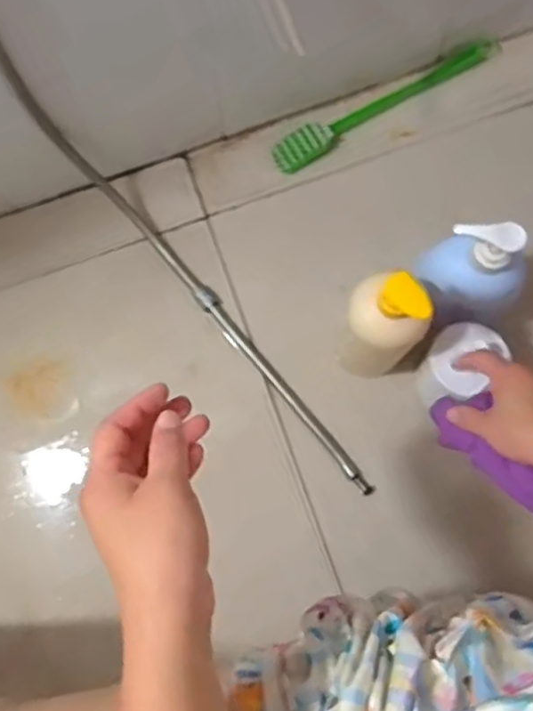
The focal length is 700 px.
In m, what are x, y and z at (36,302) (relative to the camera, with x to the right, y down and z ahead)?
(-0.299, -0.069, 0.898)

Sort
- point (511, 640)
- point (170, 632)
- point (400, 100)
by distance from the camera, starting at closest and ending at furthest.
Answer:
point (170, 632), point (511, 640), point (400, 100)

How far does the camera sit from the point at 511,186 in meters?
0.940

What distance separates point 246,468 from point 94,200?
0.402 metres

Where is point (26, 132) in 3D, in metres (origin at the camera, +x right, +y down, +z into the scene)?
(-0.300, -0.279, 0.850)

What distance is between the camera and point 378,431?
0.895m

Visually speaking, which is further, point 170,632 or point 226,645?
point 226,645

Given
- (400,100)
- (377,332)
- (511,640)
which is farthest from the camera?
(400,100)

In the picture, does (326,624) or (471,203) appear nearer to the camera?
(326,624)

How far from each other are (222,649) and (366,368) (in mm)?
381

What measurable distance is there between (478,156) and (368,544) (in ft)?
1.745

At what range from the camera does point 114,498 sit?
1.231 ft

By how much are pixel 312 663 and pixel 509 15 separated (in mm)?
859

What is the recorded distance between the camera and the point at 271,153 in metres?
0.929

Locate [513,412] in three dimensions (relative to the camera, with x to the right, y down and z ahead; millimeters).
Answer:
(201, 46, 582)

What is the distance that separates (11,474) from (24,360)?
0.144 m

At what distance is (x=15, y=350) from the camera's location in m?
0.891

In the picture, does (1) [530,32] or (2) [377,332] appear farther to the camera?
(1) [530,32]

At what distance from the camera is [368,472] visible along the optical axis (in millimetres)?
880

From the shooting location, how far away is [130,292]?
909 millimetres

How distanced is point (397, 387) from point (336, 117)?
388 millimetres

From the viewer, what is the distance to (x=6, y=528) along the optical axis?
0.876 m

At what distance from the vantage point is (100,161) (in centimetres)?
89.5
